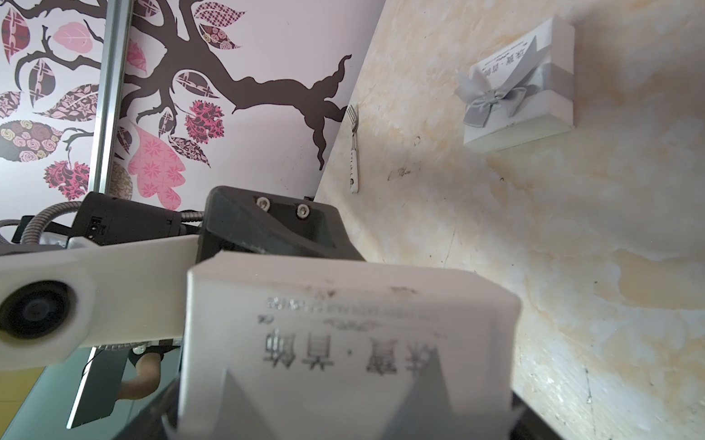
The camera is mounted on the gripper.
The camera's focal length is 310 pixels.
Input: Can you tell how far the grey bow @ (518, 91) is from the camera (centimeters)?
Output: 22.3 cm.
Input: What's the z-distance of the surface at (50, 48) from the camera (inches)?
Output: About 18.9 in.
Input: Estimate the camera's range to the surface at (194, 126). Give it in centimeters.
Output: About 60.9 cm.
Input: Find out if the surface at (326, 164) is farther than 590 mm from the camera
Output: yep
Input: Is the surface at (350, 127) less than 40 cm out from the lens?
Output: nope
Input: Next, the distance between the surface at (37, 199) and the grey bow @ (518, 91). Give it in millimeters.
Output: Just about 827 mm.
